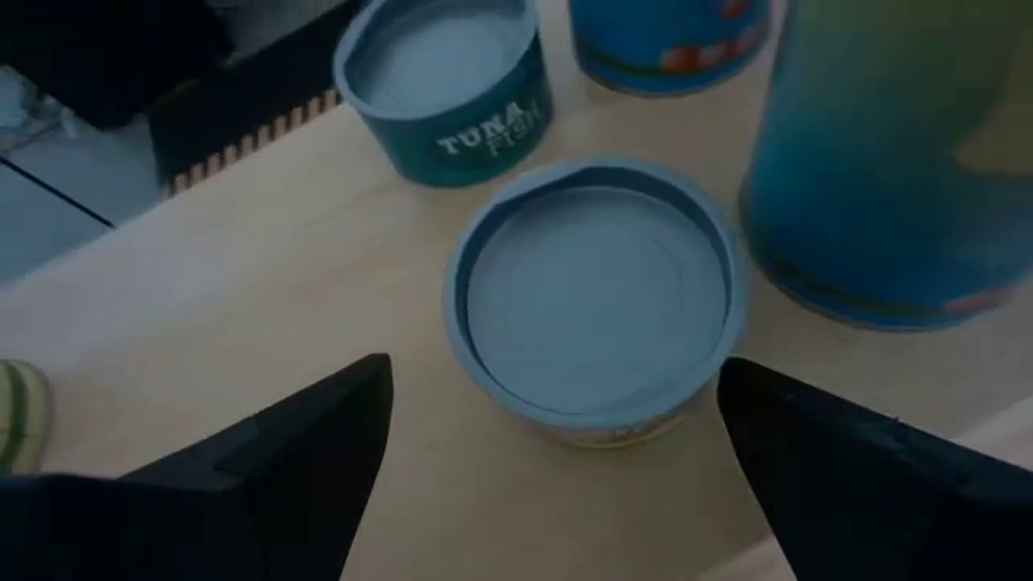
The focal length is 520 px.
- distance from camera to the low silver-topped can at (596, 299) (millimeters): 112
- more distant: the tall can at (896, 146) or the can marked tuna fish: can marked tuna fish
- the low silver-topped can at (596, 299) width (real) (millimeters): 62
